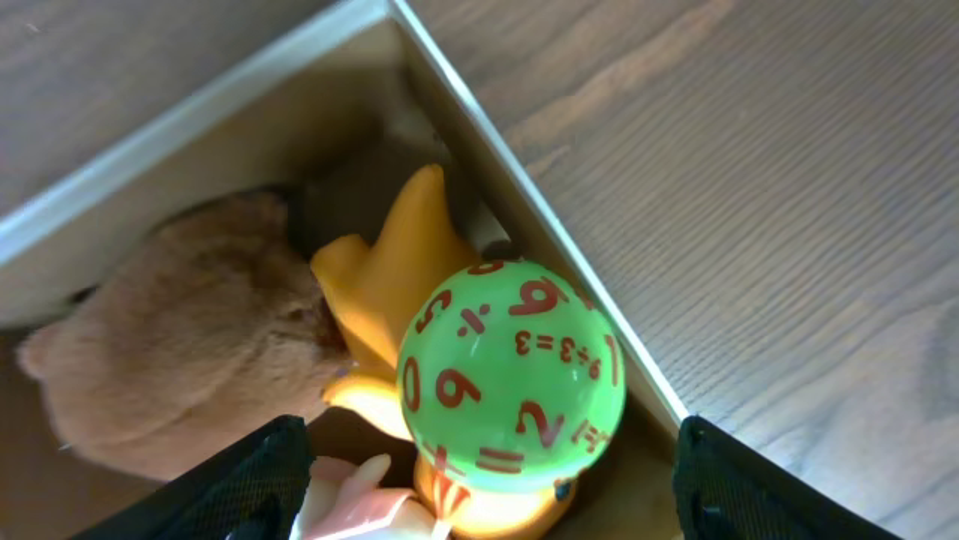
The lateral correction needed for the container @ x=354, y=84 is to the left.
The straight-line distance between the gripper tips and the green numbered ball is 2 cm.
The along-axis distance from the fingertips to the container works out to 11 cm.
